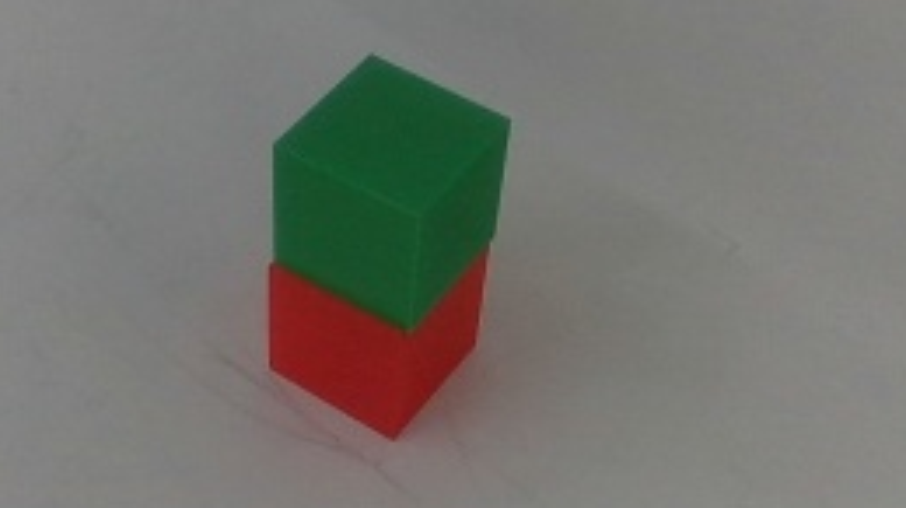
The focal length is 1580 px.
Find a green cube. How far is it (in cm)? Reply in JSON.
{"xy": [393, 155], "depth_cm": 44.9}
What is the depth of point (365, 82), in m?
0.47
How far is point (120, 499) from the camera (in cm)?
49.7
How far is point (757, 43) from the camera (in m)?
0.68
